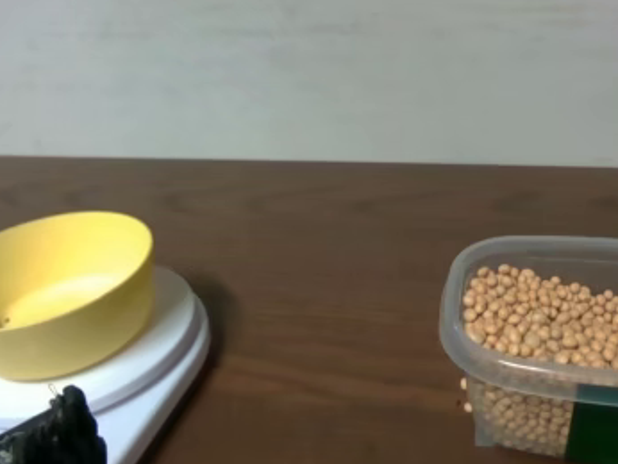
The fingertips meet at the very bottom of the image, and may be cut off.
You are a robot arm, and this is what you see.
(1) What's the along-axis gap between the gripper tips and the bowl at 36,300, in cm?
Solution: 23.4 cm
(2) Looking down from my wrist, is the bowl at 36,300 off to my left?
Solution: yes
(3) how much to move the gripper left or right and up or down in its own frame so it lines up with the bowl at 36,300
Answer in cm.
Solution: 21.2 cm left, 10.7 cm down
